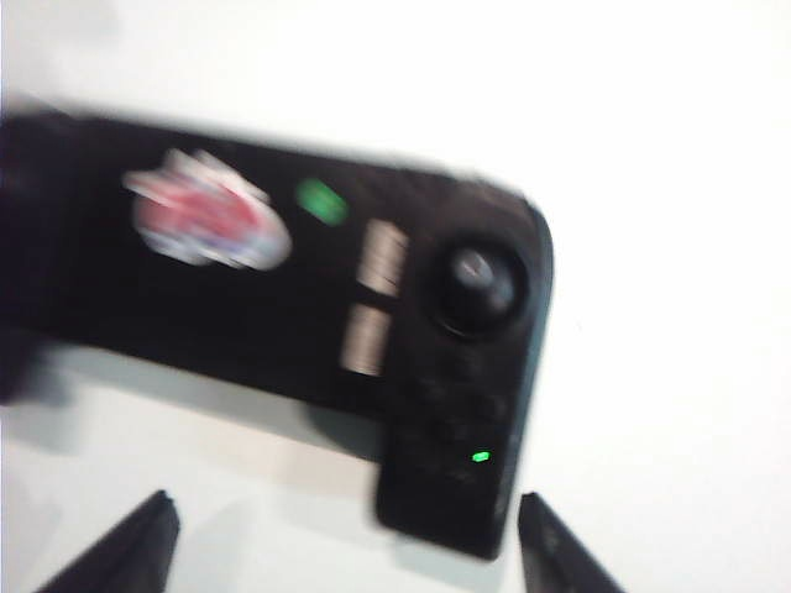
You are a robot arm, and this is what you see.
Which way, and how far, should the hand shift sideways to be centered on the cartoon sticker seen at (199, 215) (cm)?
Left: 6.3 cm.
How far apart are the fingertips and the remote control seen at (375, 290) (cm)?
9.2 cm.
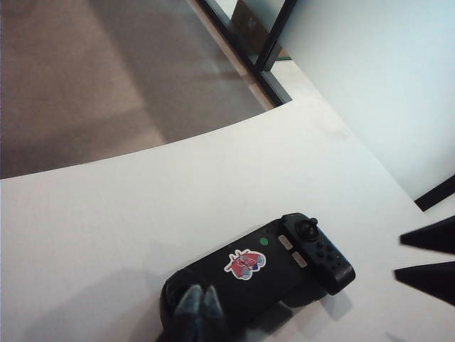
Which way, and how far, should the hand shift sideways to be centered on the cartoon sticker seen at (247, 261) (cm)?
Right: 2.3 cm.
